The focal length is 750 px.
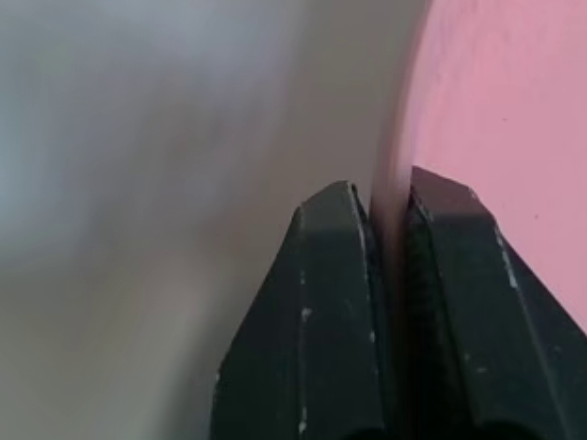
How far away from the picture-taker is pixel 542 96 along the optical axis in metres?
0.135

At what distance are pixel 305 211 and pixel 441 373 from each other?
2.7 cm

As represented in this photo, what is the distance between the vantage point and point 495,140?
12.7 cm

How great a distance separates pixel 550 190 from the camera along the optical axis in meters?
0.133

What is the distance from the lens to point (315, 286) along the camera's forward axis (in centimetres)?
7.2

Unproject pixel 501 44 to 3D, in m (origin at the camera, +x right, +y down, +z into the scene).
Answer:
(0.037, -0.032, 0.130)

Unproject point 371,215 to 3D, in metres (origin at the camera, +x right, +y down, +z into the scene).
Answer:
(0.009, -0.001, 0.088)

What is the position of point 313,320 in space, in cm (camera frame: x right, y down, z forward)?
(0.2, 0.9, 6.8)

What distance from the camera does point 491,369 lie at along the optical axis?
0.208 ft

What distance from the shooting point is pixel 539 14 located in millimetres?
136

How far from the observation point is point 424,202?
8.0 cm

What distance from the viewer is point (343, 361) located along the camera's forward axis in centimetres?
6.4

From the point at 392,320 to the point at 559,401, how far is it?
0.020 meters

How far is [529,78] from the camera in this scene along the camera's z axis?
0.440 feet
